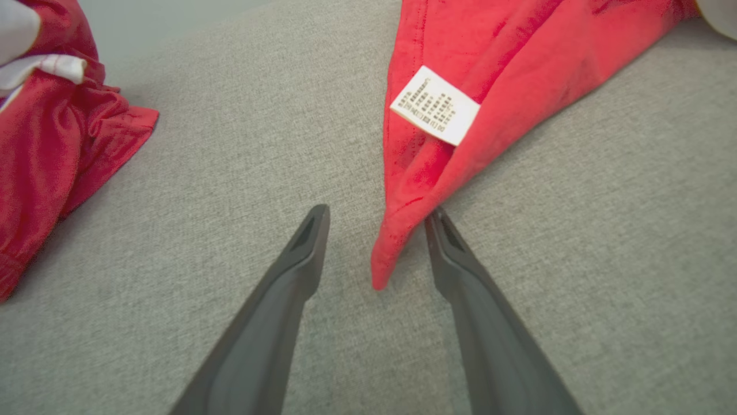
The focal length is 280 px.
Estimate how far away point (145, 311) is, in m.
0.113
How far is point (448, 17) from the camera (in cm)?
17.4
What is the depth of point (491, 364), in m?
0.061
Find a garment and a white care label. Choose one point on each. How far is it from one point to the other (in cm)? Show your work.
Garment: at (549, 65), depth ≈ 12.3 cm
White care label: at (430, 104), depth ≈ 11.0 cm
Difference across the image ≈ 6.1 cm
Depth difference = 12.3 − 11.0 = 1.3 cm
Straight-line distance = √(difference across the image² + depth difference²) = √(6.1² + 1.3²) = 6.2 cm
